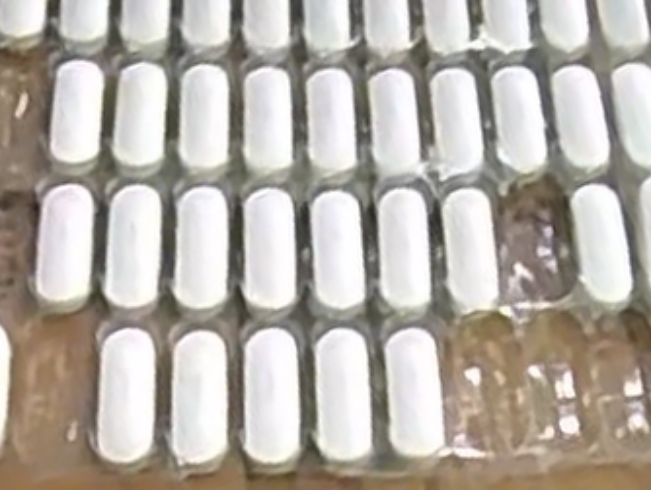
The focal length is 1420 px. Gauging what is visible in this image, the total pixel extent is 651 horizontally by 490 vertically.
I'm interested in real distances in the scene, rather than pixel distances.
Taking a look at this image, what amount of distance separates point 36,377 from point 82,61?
170mm

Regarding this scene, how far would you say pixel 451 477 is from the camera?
59.0cm

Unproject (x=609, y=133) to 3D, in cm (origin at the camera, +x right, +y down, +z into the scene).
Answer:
(14.0, -5.5, 69.7)

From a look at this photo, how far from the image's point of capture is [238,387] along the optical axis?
61.5 cm

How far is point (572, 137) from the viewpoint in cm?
69.6

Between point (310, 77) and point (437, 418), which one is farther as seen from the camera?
point (310, 77)

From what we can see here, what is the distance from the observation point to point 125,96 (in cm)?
69.0

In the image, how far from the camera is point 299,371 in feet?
2.043

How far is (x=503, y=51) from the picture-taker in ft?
2.378

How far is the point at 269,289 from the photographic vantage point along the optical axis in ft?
2.110

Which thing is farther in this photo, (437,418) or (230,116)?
(230,116)

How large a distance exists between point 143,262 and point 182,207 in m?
0.036

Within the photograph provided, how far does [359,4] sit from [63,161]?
0.586 ft

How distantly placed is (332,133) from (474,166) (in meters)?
0.071

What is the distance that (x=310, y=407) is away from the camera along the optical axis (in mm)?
604

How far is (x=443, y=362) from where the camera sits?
25.00 inches

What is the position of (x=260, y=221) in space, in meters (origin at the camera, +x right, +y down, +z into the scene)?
(-0.030, -0.011, 0.665)

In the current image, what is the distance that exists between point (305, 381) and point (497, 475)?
0.304 feet

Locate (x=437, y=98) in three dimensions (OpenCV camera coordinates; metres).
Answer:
(0.056, -0.073, 0.711)

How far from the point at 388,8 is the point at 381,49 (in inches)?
1.08
